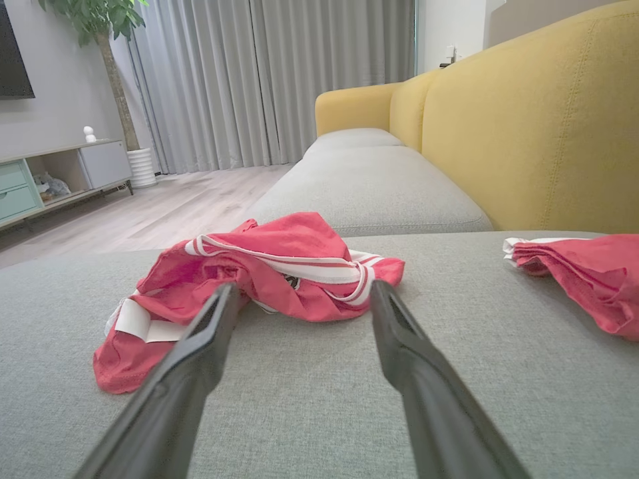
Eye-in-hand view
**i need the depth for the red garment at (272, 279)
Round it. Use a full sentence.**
The camera sees the red garment at (272, 279) at a depth of 26 centimeters.

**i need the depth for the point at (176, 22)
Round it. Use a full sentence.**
The camera sees the point at (176, 22) at a depth of 344 centimeters.

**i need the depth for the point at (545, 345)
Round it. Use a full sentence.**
The camera sees the point at (545, 345) at a depth of 25 centimeters.

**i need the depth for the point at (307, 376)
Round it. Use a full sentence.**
The camera sees the point at (307, 376) at a depth of 23 centimeters.

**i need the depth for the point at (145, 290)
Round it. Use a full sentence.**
The camera sees the point at (145, 290) at a depth of 25 centimeters.

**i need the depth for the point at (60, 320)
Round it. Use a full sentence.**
The camera sees the point at (60, 320) at a depth of 32 centimeters.

